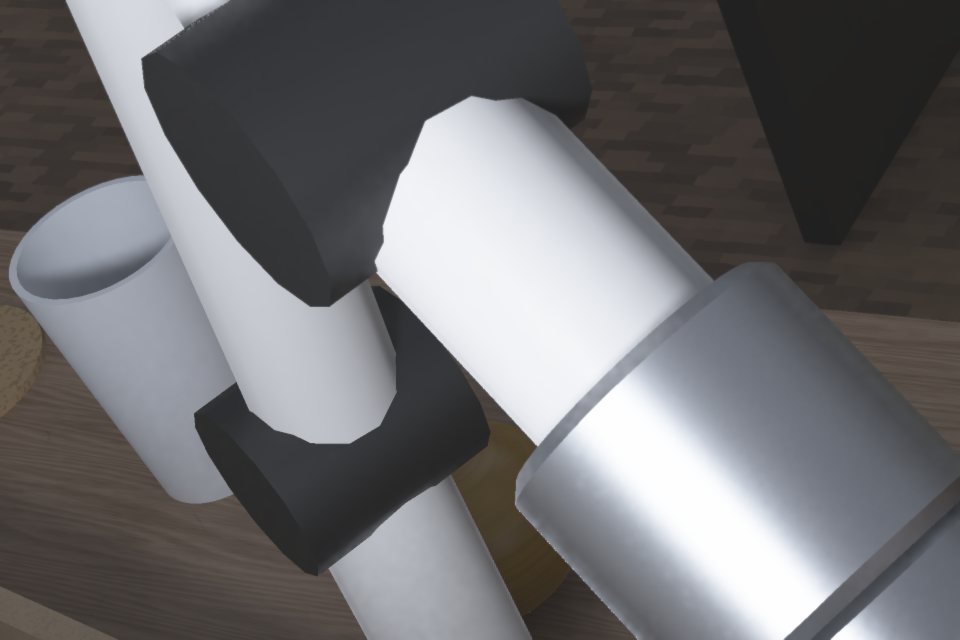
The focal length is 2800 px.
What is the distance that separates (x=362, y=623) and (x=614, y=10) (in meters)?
2.243

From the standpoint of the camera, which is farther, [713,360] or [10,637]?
[10,637]

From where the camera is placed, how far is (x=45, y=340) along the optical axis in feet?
3.781

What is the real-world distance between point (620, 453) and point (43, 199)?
8.844 ft

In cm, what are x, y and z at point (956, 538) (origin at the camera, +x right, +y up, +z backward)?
(7.8, -3.6, -45.6)

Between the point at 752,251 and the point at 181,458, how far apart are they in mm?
1617

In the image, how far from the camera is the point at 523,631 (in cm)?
80.1

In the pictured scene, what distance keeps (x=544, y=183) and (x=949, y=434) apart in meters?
0.477

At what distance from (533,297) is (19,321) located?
722 millimetres

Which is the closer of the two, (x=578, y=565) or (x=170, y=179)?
(x=578, y=565)

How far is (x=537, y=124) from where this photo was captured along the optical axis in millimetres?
481

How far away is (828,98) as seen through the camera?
2.502 meters

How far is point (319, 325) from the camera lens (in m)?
0.695

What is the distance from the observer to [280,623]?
38.19 inches

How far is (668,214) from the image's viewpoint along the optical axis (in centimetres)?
267.7

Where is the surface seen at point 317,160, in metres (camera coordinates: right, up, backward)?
(-0.027, 0.027, -0.467)

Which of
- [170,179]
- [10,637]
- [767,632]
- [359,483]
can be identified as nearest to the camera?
[767,632]

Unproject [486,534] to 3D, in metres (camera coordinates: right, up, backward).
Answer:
(0.002, -0.068, -0.890)

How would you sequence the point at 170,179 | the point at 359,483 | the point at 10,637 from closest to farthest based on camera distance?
the point at 170,179
the point at 359,483
the point at 10,637

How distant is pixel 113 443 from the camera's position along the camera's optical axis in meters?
1.083

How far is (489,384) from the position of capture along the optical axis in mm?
481
